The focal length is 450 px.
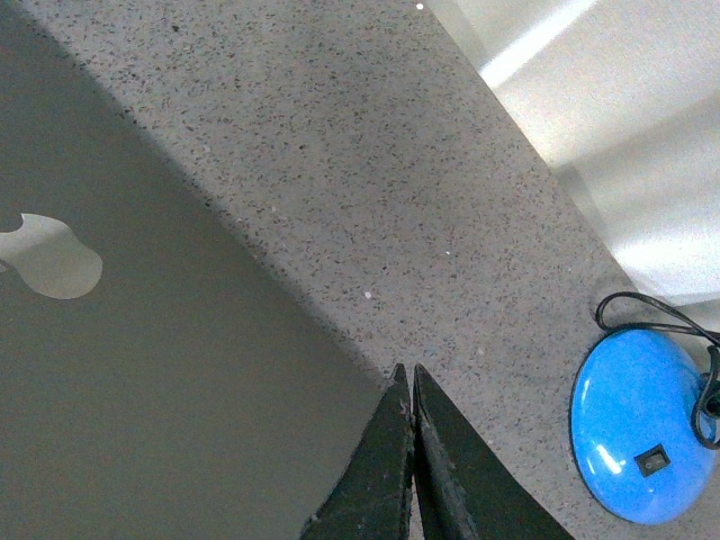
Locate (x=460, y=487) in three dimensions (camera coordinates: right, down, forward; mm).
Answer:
(14, 30, 63)

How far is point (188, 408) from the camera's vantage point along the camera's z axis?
214 millimetres

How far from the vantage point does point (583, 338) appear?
320 mm

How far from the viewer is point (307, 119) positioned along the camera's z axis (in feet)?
0.868

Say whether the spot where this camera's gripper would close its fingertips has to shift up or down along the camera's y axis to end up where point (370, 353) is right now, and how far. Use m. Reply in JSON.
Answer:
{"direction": "down", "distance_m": 0.023}

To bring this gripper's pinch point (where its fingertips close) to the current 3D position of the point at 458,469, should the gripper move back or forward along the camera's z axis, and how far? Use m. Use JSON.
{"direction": "back", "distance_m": 0.034}

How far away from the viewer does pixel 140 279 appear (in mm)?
215

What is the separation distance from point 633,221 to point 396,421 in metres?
0.330

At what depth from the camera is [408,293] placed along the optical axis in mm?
274

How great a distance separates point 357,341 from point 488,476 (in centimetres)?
19.4

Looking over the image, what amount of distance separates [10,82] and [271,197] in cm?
13.0

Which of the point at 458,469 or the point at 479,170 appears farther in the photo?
the point at 479,170

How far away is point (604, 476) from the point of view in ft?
0.962

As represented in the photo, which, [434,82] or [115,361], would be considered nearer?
[115,361]

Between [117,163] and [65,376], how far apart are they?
0.338 ft

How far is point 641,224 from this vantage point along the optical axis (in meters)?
0.328

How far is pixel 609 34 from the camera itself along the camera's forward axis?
240mm

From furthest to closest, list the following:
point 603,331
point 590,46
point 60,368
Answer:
point 603,331
point 590,46
point 60,368

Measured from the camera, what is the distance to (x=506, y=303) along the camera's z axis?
0.983 feet

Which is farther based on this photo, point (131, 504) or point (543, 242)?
point (543, 242)

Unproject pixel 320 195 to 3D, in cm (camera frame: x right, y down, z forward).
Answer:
(-2.4, -4.7, 26.1)

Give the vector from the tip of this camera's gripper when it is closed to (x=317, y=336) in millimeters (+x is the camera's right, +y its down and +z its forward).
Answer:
(-31, 11, 142)

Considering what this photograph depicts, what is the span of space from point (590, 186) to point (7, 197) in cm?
36.4

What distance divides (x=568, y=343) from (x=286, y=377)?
203 mm

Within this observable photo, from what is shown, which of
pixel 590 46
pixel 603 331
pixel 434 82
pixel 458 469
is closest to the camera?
pixel 458 469

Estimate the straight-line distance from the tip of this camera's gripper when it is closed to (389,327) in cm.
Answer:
16.7

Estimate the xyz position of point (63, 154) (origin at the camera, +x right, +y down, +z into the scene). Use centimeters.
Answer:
(-14.1, -5.7, 21.1)
